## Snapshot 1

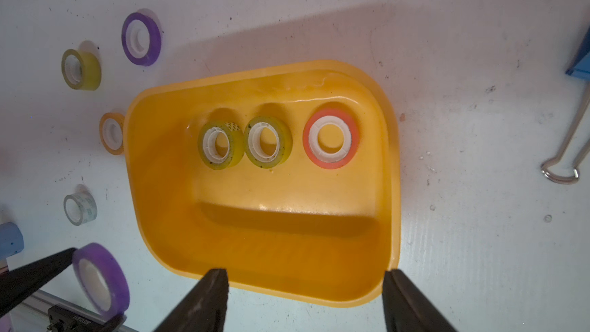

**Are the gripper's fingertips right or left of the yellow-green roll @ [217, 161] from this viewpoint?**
Right

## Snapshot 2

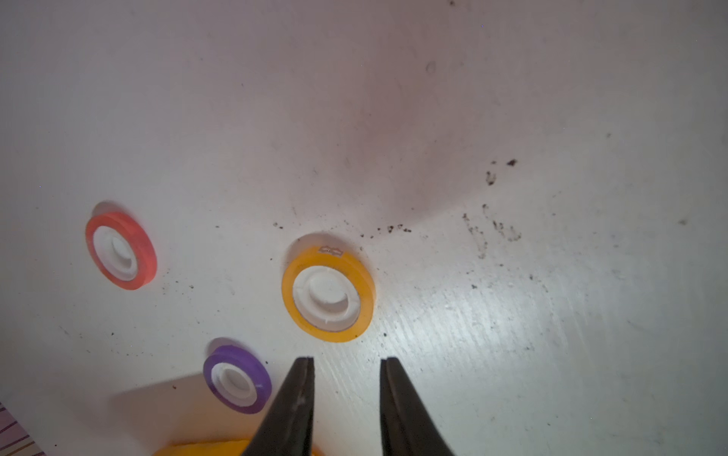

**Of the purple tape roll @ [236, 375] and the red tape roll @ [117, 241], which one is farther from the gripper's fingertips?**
The red tape roll

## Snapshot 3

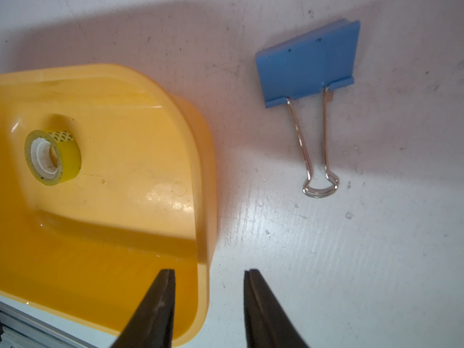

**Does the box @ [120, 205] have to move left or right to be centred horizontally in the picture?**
Right

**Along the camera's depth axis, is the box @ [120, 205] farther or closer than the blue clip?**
Farther

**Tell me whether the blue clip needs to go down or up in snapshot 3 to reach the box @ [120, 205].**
Down

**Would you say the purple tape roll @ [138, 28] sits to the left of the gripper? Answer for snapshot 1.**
Yes

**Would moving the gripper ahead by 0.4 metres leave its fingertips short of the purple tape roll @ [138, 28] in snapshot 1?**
No

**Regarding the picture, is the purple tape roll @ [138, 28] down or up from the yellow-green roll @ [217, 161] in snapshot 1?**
Up

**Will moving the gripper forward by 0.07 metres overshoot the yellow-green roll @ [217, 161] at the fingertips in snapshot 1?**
No

